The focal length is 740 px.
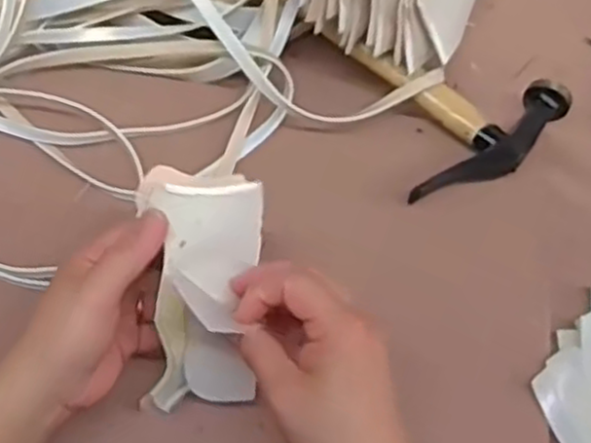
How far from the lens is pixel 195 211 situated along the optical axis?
1.300 ft

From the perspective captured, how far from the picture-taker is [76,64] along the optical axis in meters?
0.545

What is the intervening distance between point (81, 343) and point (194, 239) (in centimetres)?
8.2

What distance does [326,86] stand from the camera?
0.595 m

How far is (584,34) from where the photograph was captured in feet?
2.176

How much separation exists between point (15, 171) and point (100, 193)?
2.63 inches

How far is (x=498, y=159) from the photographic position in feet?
1.825

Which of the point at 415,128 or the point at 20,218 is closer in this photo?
the point at 20,218

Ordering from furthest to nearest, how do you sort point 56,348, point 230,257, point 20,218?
1. point 20,218
2. point 230,257
3. point 56,348

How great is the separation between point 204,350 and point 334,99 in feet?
0.813

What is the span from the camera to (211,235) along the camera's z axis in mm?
404

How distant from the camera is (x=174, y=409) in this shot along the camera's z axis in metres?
0.457

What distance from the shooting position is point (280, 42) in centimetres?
54.9

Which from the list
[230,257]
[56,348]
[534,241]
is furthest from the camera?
[534,241]

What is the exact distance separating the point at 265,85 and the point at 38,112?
166 mm

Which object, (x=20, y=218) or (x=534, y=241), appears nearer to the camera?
(x=20, y=218)

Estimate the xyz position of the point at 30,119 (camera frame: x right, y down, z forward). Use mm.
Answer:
(-193, -75, 524)

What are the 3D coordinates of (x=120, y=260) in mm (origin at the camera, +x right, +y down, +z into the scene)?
(-92, 20, 380)

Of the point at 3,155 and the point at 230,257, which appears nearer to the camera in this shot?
the point at 230,257

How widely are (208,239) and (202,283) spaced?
2.6 centimetres

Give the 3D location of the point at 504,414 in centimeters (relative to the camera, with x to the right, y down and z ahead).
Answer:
(12.9, 12.1, 48.1)

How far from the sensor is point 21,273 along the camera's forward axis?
0.481 meters

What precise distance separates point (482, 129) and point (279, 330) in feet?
0.776
